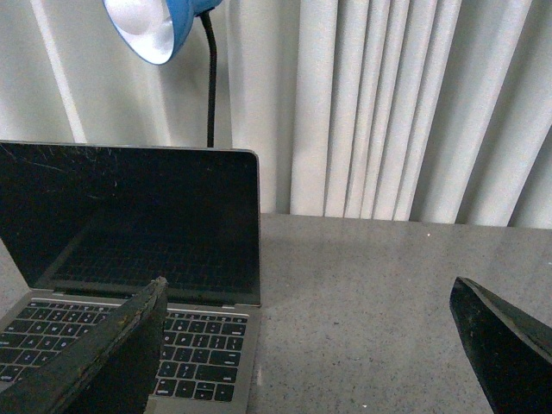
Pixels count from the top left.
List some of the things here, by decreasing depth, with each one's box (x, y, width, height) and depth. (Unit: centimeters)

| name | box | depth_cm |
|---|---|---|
| white curtain | [0, 0, 552, 229] | 49.6 |
| silver laptop | [0, 142, 260, 272] | 42.3 |
| blue and white lamp | [104, 0, 118, 65] | 35.7 |

